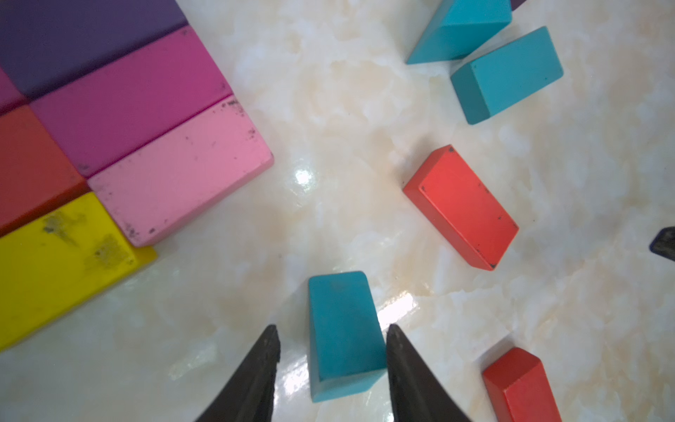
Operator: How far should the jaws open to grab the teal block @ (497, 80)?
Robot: 2.9 centimeters
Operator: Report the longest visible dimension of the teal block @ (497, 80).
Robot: 6.2 centimeters
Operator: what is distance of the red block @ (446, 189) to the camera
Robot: 11.8 centimeters
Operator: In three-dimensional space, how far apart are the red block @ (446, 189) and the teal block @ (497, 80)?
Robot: 6.4 centimeters
